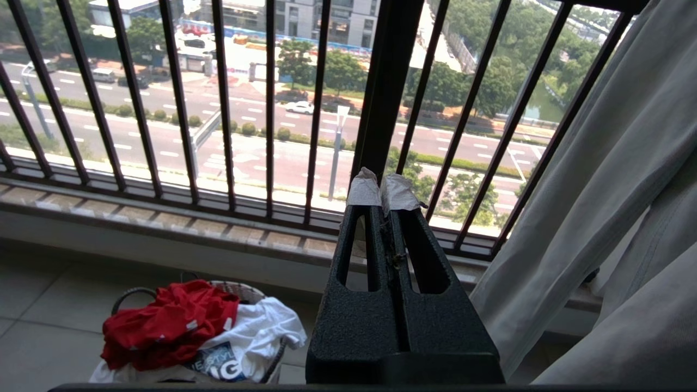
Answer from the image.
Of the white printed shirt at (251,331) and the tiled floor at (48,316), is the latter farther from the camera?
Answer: yes
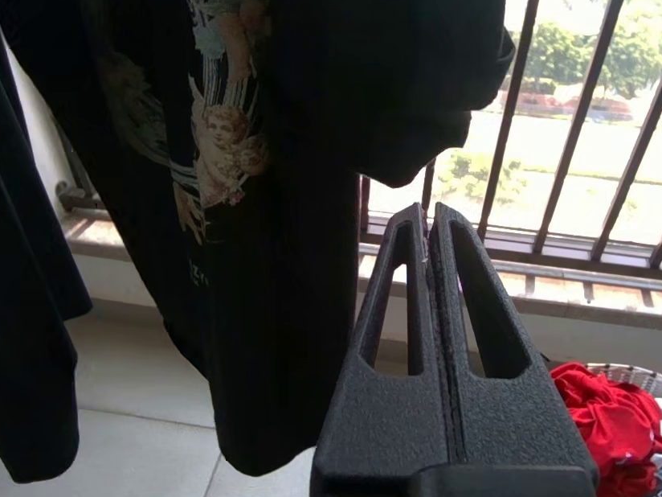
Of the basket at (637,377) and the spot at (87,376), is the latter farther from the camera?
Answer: yes
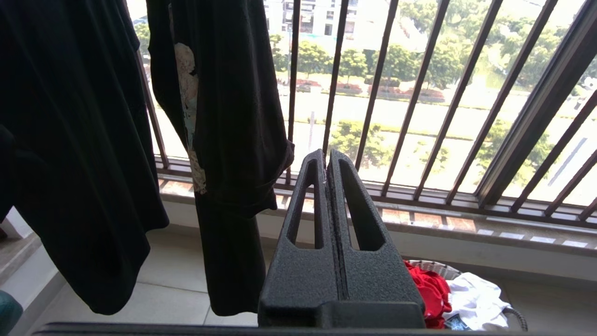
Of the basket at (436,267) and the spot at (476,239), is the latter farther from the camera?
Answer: yes
